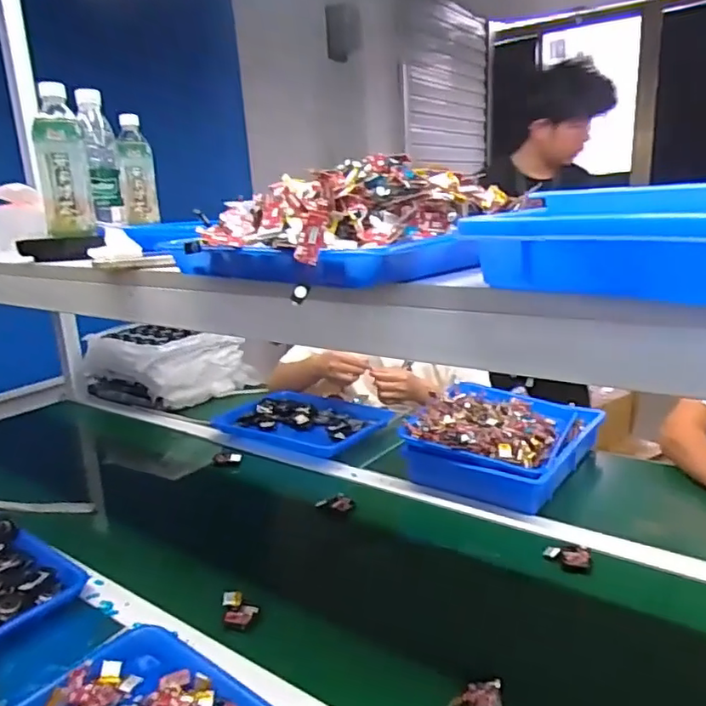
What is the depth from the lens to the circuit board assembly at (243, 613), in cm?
71.0
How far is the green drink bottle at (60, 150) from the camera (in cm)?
75.7
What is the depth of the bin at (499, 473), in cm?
101.9
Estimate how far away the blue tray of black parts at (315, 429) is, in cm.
121.0
